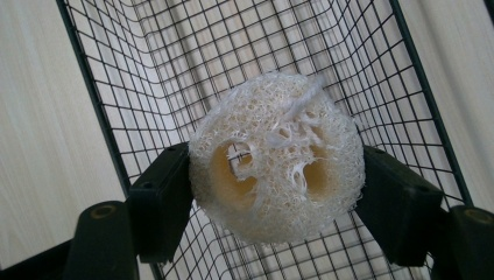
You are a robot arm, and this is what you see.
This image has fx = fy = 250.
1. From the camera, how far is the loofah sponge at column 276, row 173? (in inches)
It's about 3.1 in away.
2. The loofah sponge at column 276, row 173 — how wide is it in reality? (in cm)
Roughly 5.6 cm.
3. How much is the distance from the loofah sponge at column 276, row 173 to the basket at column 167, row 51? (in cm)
Straight line: 16.3 cm.
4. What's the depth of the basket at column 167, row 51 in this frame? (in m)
The camera is 0.202 m from the basket at column 167, row 51.
